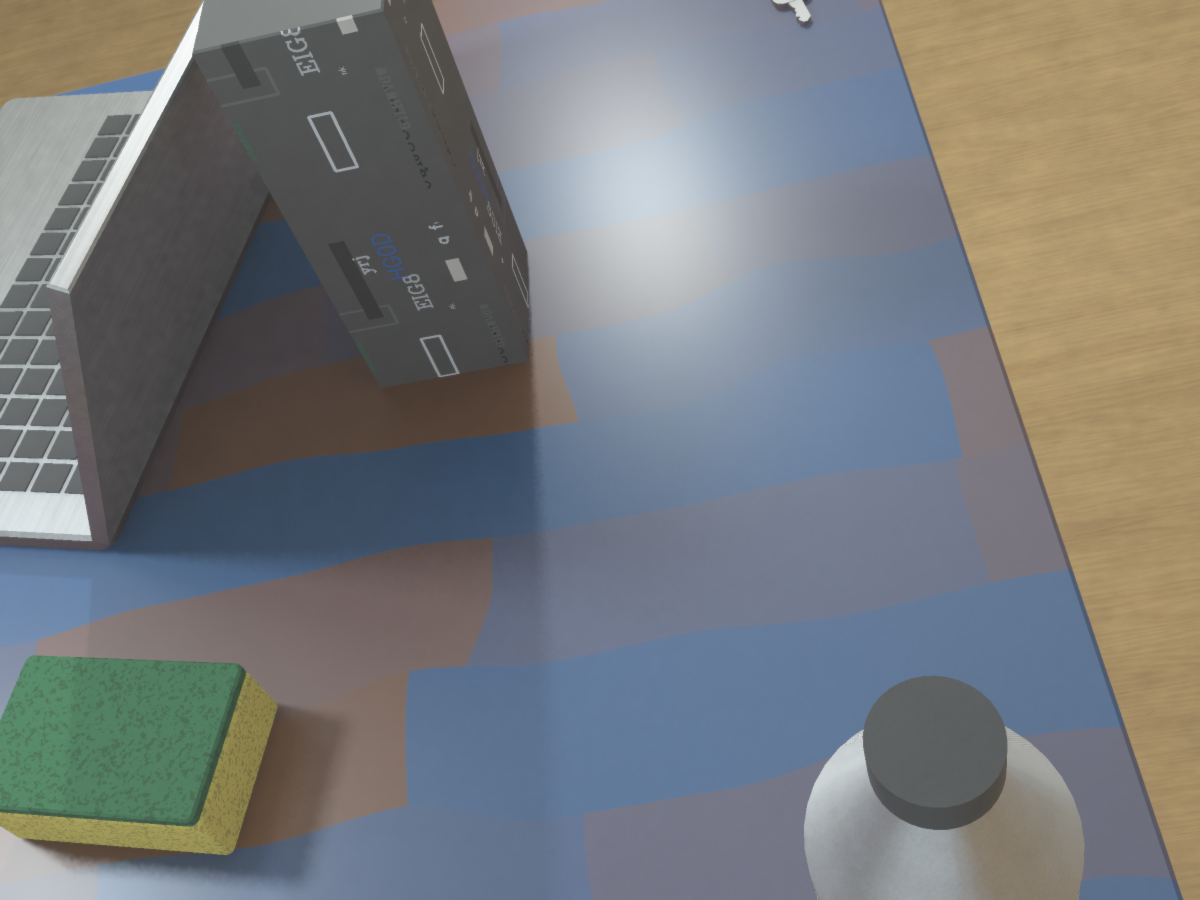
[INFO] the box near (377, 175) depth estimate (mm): 539
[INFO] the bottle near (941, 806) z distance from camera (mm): 281
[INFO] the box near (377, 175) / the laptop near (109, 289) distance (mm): 112
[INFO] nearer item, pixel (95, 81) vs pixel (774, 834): pixel (774, 834)
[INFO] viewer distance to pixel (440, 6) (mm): 816
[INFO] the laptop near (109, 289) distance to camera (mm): 502
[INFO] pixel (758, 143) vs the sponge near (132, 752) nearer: sponge near (132, 752)
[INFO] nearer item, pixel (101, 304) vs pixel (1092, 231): pixel (101, 304)
